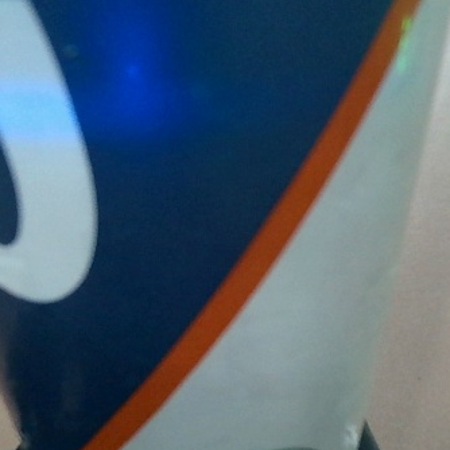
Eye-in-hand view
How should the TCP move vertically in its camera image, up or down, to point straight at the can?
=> up
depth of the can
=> 0.053 meters
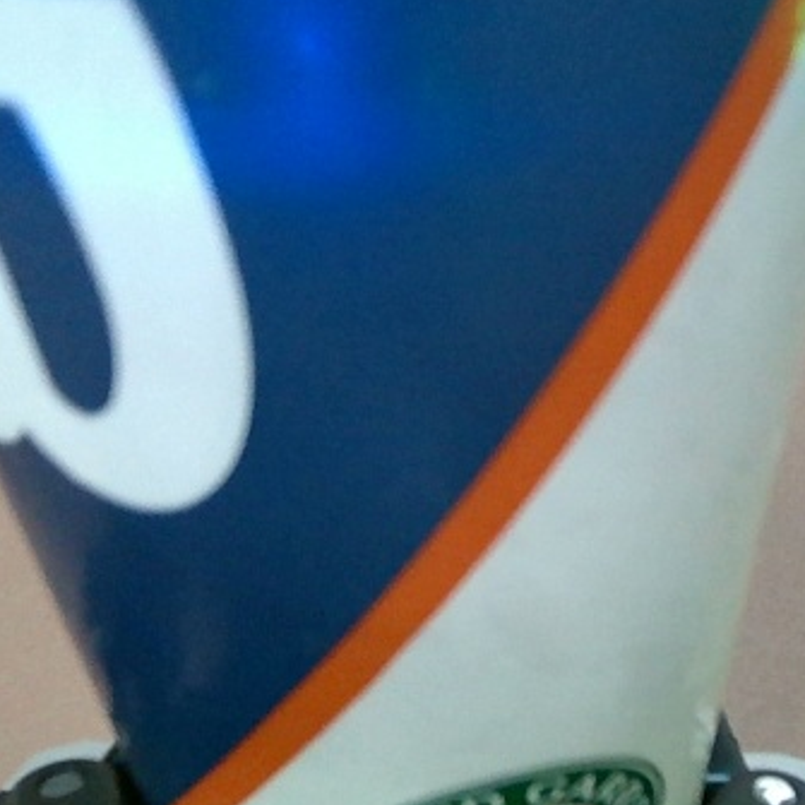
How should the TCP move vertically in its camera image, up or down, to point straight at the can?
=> up
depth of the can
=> 0.051 meters
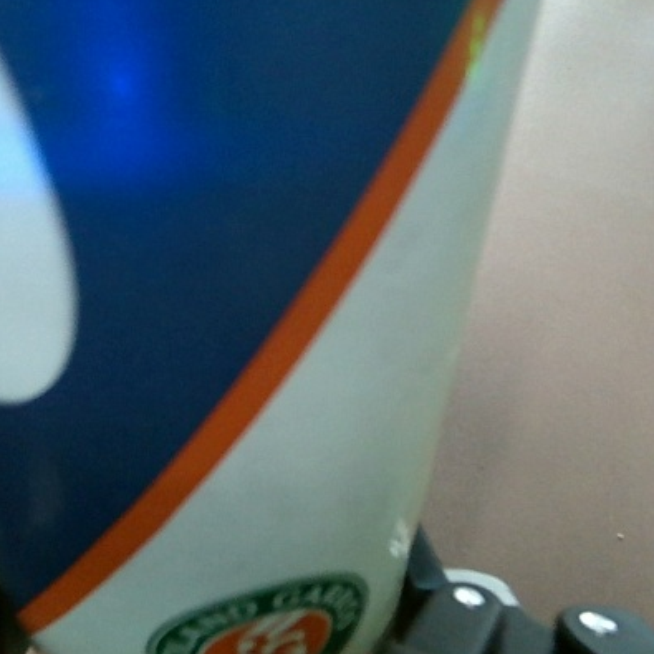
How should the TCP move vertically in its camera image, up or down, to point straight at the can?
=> up
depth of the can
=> 0.058 meters
